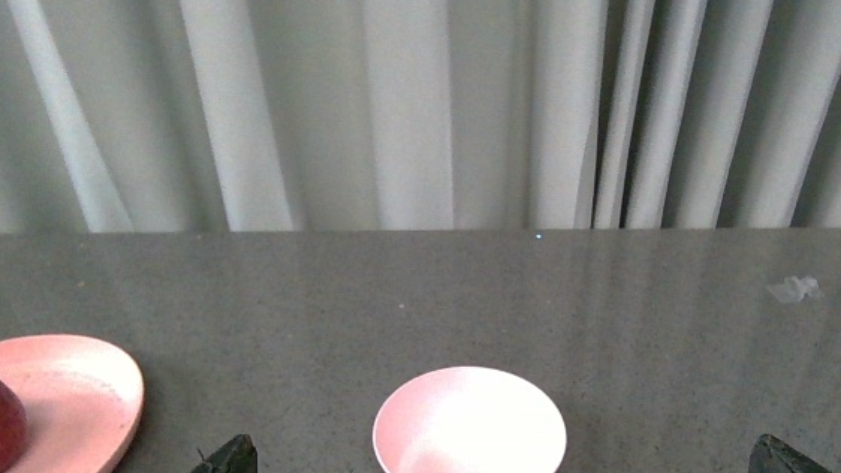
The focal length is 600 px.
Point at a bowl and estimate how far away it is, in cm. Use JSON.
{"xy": [469, 437], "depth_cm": 43.3}
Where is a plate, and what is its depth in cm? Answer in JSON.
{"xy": [80, 386], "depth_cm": 47.0}
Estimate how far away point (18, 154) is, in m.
0.702
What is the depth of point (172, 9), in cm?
60.5
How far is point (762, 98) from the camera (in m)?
0.637
